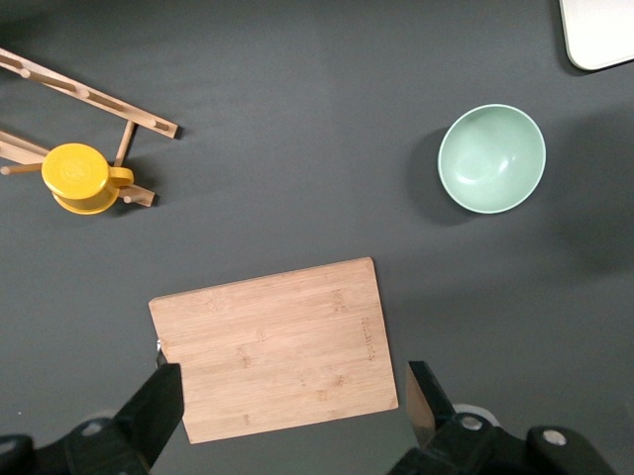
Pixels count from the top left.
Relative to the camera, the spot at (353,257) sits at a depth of 55 centimeters.
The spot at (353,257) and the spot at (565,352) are 36 centimeters apart.
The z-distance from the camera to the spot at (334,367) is 57 centimeters.
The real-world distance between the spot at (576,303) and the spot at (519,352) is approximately 11 centimeters.
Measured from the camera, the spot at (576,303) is 56 centimeters away.
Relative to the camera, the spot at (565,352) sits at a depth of 58 centimeters.
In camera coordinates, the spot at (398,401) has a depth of 59 centimeters.
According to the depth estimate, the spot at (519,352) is 58 centimeters from the camera.
